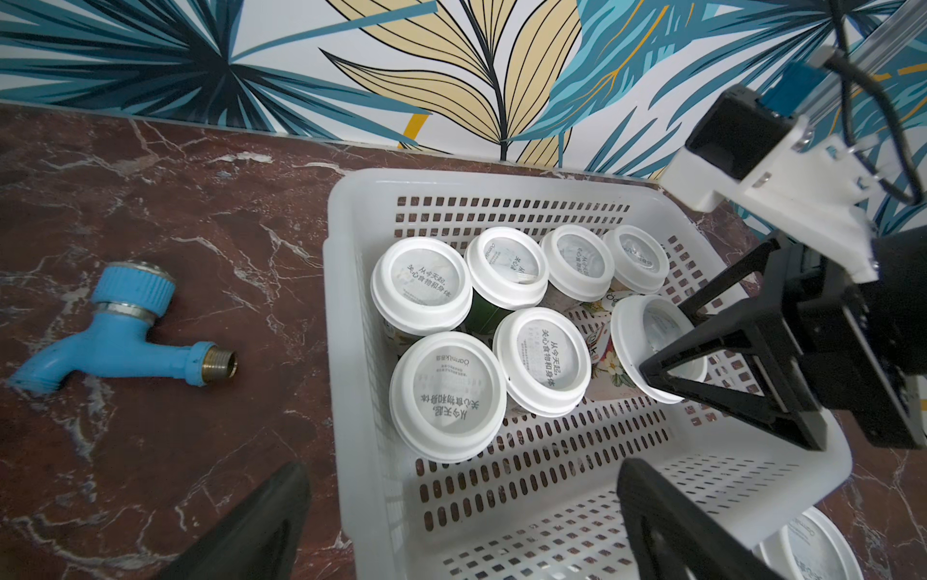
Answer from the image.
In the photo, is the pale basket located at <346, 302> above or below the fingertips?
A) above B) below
A
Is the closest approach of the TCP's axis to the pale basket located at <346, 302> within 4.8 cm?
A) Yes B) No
B
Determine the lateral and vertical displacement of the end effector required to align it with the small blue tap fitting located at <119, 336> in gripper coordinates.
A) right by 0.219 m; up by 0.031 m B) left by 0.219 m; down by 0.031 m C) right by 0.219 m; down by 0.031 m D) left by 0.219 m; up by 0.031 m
B
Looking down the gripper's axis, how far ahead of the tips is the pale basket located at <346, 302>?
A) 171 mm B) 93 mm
B
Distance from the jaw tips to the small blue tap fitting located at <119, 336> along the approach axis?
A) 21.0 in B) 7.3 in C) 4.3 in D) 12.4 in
C
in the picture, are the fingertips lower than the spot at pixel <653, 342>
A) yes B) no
A
